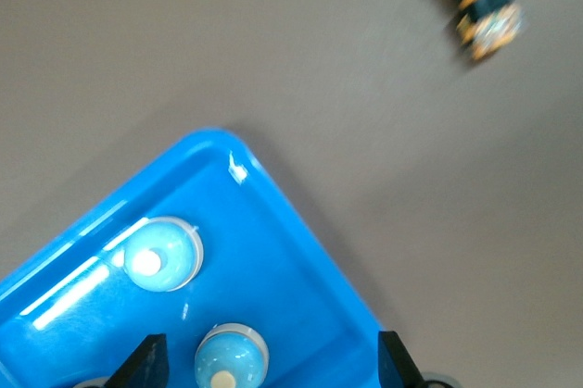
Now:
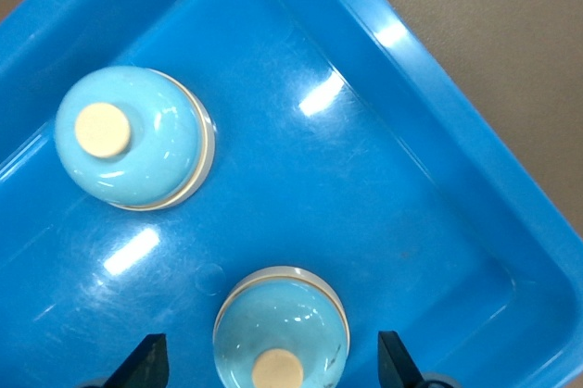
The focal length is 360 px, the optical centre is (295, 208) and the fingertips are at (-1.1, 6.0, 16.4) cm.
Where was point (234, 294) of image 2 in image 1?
[207, 337]
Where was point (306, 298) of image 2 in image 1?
[243, 344]
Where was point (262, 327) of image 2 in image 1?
[218, 359]
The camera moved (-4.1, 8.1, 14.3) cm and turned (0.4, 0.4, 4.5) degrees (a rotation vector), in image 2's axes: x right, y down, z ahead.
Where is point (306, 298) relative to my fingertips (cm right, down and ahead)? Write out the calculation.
In image 1: (243, 344)
Lens distortion: small
Without the rotation = (243, 344) rotated by (-0.4, -0.4, -4.5) degrees = (251, 351)
Parallax in x = 251 − 306 = -55 px
Pixels from centre = 251 − 295 = -44 px
Depth = (focal length × move right − pixels from centre × move ahead) / parallax = (360 × (-4.1) − (-44) × 14.3) / (-55) = (-1476 − (-629.2)) / (-55) = -846.8 / (-55) = 15.4 cm
Right of the camera = (x − centre x) × depth / focal length = (306 − 295) × 15.4 / 360 = 0.5 cm
Down from the camera = (y − centre y) × depth / focal length = (298 − 208) × 15.4 / 360 = 3.9 cm
From the fingertips = (right, down, depth) − fingertips = (0.5, 3.9, 15.4) − (-1.1, 6.0, 16.4) = (1.6, -2.1, -1.0) cm
Is that point where the fingertips would close? no
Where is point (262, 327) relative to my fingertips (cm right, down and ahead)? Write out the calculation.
In image 1: (218, 359)
Lens distortion: too large to triangulate
Depth ≈ 14.0 cm
Right of the camera = (x − centre x) × depth / focal length = (262 − 295) × 14.0 / 360 = -1.3 cm
Down from the camera = (y − centre y) × depth / focal length = (327 − 208) × 14.0 / 360 = 4.6 cm
From the fingertips = (right, down, depth) − fingertips = (-1.3, 4.6, 14.0) − (-1.1, 6.0, 16.4) = (-0.2, -1.4, -2.4) cm
Is that point where the fingertips would close? maybe
